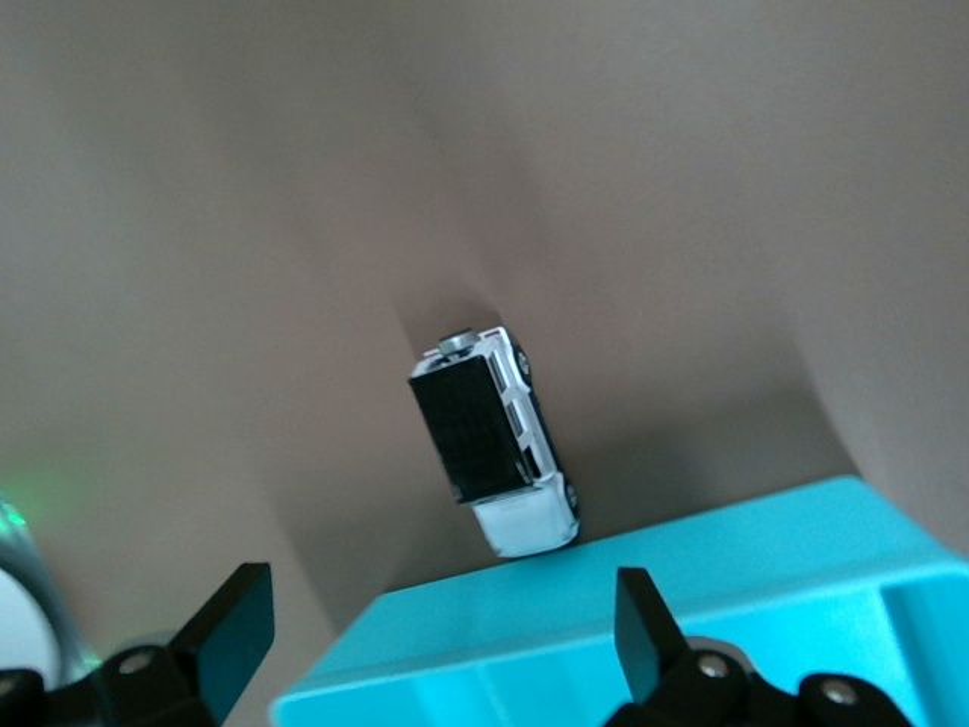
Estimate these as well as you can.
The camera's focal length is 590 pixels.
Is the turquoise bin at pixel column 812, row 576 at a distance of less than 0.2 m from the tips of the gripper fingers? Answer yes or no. yes
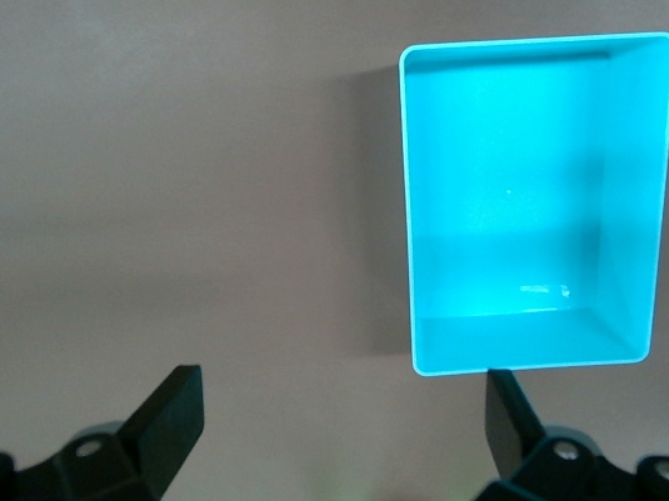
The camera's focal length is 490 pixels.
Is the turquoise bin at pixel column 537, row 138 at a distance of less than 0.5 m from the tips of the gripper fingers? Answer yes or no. yes
